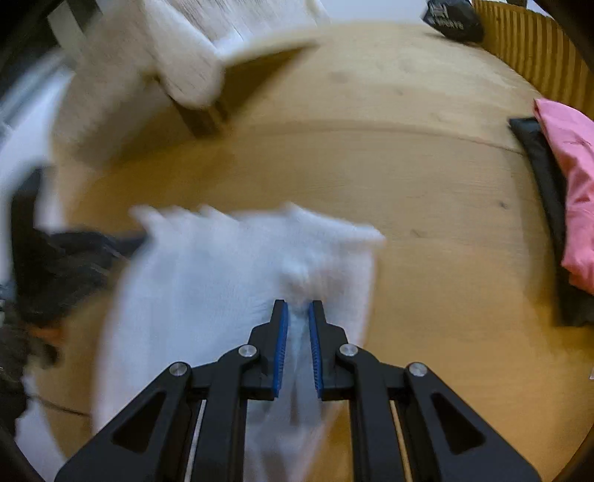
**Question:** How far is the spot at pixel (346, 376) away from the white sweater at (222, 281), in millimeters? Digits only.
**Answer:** 101

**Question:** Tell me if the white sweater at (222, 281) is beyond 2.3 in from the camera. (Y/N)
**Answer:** Y

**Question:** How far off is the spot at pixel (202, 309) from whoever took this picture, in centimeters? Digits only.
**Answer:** 13.6

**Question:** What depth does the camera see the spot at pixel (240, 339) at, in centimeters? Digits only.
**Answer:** 12.3

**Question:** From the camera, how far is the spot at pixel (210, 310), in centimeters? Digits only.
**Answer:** 13.5

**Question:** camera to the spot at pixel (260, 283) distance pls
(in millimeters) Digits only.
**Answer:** 136

